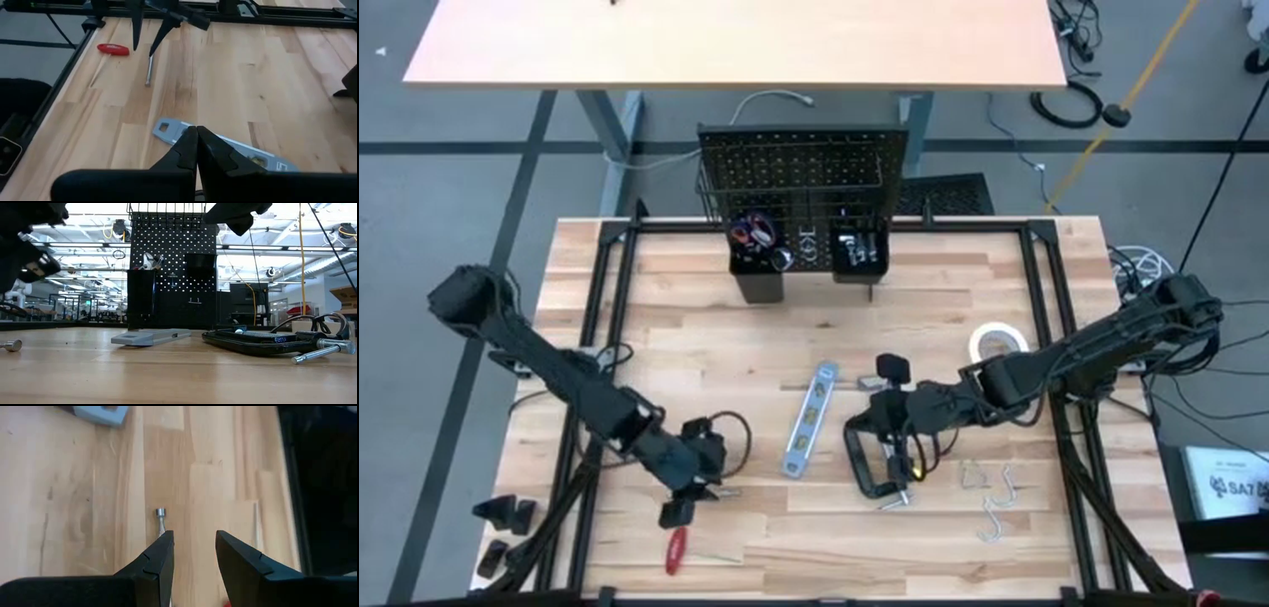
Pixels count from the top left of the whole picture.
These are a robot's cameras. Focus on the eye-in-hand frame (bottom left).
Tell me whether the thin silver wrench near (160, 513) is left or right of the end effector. Left, as far as I can tell.
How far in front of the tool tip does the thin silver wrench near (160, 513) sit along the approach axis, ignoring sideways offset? 5.7 centimetres or so.
